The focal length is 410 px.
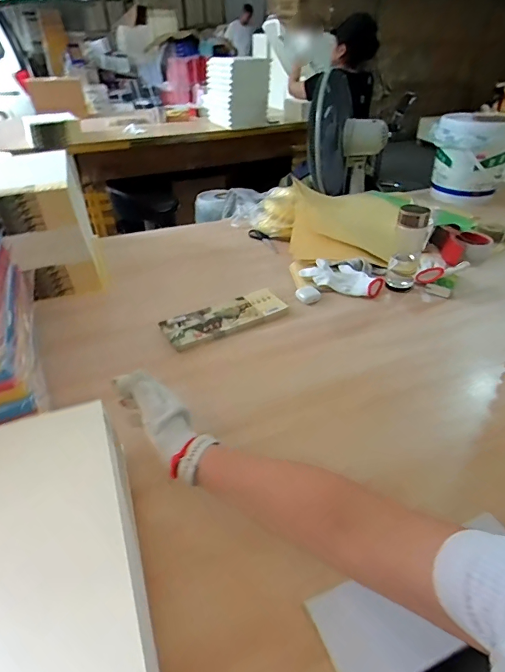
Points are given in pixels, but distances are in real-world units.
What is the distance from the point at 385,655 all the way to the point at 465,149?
1384mm

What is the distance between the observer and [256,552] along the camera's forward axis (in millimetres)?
491

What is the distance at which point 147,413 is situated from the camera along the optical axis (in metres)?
0.501

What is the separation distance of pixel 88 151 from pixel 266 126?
41.20 inches

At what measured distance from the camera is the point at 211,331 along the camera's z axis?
81.9 cm

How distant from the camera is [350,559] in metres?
0.383

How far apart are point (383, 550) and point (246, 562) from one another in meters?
0.183

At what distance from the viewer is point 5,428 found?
497mm

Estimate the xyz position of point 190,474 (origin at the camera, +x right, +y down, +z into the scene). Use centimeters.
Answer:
(-7.3, 16.3, 48.3)

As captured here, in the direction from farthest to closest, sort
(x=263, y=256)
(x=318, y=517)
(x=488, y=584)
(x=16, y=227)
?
(x=263, y=256), (x=16, y=227), (x=318, y=517), (x=488, y=584)

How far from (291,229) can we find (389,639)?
93.9 centimetres

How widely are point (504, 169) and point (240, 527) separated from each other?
146.1 centimetres

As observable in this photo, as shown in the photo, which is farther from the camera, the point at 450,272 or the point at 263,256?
the point at 263,256

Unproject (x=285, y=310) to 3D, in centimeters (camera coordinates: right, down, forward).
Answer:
(7.1, -5.5, 88.2)

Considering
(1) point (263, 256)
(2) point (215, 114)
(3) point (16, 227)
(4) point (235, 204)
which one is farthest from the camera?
(2) point (215, 114)

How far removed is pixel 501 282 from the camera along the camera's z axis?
102.4 centimetres

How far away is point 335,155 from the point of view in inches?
60.02

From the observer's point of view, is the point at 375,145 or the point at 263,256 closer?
the point at 263,256

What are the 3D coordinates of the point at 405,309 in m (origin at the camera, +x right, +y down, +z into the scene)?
(0.334, -0.058, 0.896)

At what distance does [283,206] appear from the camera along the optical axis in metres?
1.213

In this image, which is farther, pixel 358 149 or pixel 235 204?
pixel 358 149

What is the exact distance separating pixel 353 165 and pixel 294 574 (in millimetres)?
1429

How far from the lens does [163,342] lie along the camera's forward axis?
840 mm
